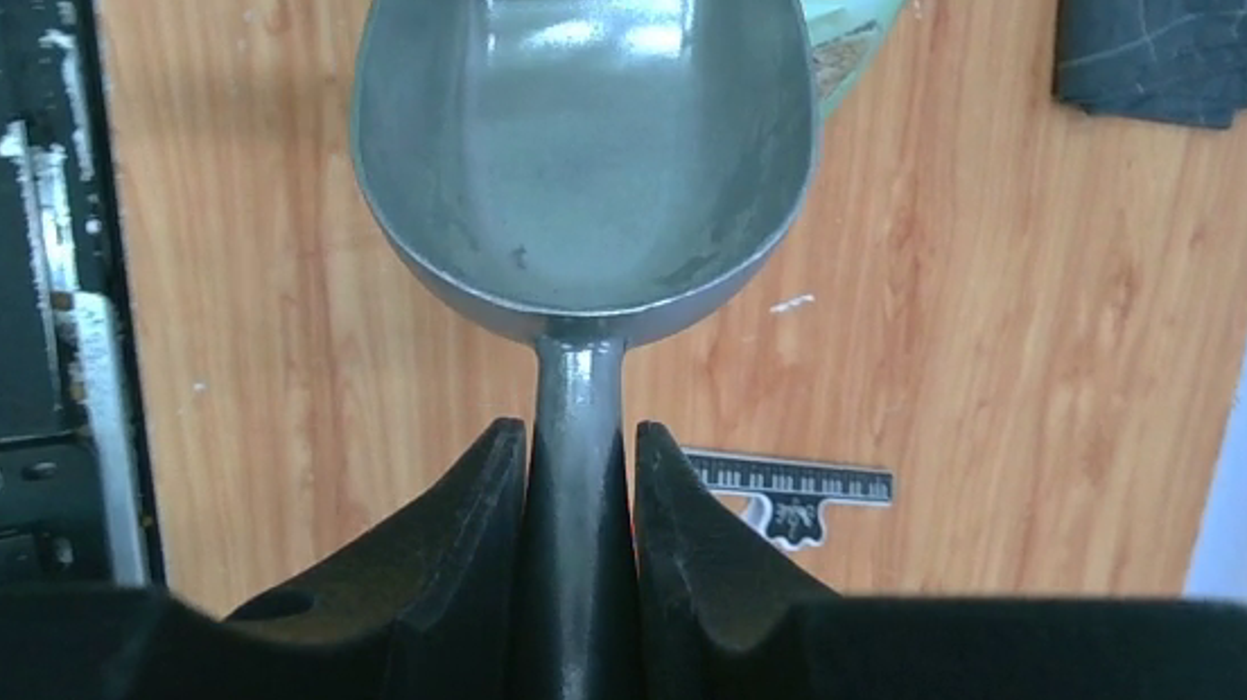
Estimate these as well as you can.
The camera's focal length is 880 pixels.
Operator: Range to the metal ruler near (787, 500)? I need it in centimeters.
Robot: About 46.3 centimeters
